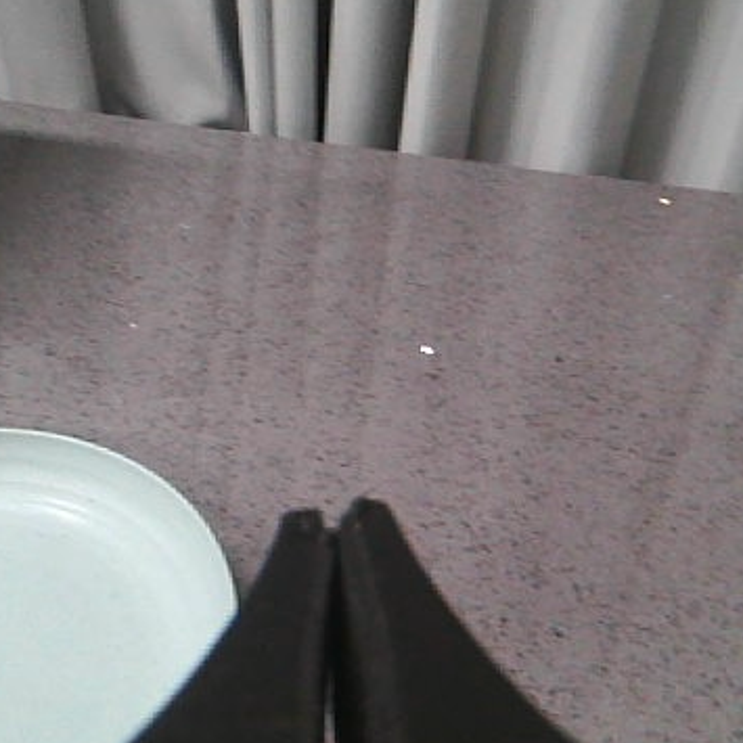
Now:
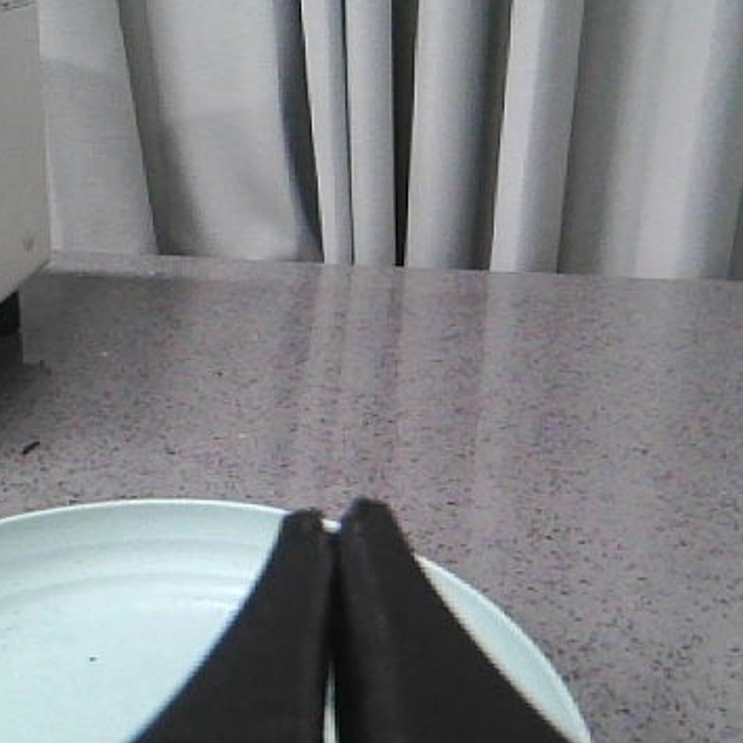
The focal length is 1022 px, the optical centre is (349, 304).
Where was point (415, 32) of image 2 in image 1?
out of view
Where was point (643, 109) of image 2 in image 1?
[553, 4]
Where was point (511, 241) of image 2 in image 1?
[420, 121]
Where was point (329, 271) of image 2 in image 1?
[251, 143]
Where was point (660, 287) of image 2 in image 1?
[548, 180]
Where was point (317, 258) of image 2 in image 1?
[243, 124]
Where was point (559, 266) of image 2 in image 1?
[469, 145]
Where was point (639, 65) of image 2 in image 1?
out of view
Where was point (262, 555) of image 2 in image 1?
[80, 474]
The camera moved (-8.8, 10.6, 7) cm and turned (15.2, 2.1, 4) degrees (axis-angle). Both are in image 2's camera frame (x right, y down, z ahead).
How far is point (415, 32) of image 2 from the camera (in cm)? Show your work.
Same point in image 1: out of view, so can't triangulate
Depth by eye ~ 65.9 cm
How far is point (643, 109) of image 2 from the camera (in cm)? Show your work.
Same point in image 1: (553, 4)
Lens distortion: small
With the camera's turn undone = (553, 4) rotated by (-15.2, -2.1, -4) degrees = (495, 273)
Parallax in y = 273 - 109 = 164 px
Pixels from centre = 273 - 304 = -31 px
Depth = (focal length * move down - pixels from centre * move ahead) / parallax = (1022 * 10.6 - (-31) * 7) / 164 = (10833.2 - (-217)) / 164 = 11050.2 / 164 = 67.4 cm
